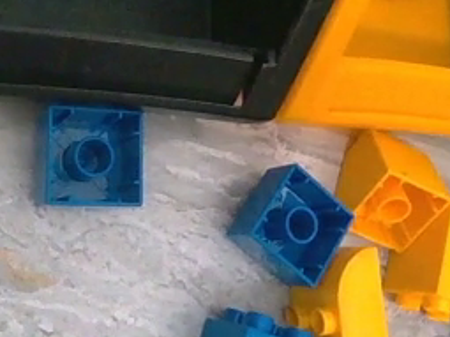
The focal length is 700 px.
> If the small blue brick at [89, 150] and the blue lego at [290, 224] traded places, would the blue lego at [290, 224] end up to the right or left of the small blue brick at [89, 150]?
Left
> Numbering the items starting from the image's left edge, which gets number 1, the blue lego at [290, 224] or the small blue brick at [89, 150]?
The small blue brick
